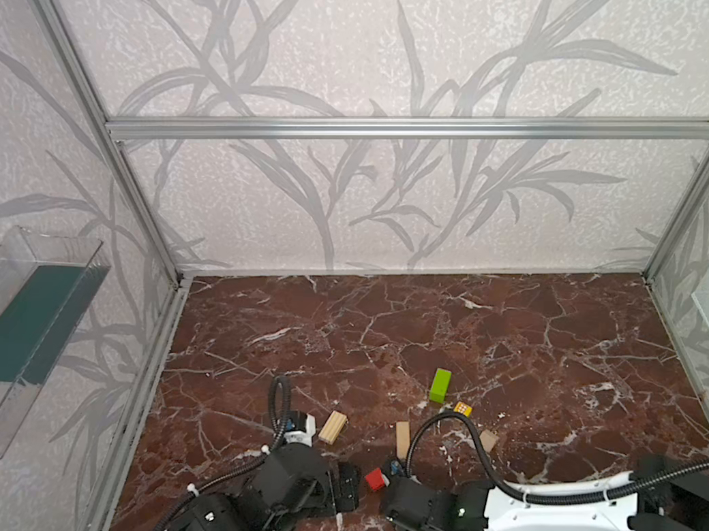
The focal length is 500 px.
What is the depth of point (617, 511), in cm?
47.1
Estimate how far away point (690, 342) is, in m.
1.154
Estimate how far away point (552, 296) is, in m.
1.200
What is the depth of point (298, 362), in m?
1.083
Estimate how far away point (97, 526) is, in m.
0.877
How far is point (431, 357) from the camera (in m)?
1.088
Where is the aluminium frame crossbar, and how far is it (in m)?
(118, 128), 0.957 m
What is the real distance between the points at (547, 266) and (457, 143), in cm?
43.3
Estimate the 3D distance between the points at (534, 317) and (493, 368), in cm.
18.8
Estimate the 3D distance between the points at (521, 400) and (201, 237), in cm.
82.2
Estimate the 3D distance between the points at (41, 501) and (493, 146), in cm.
103.9
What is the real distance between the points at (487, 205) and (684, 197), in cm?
43.0
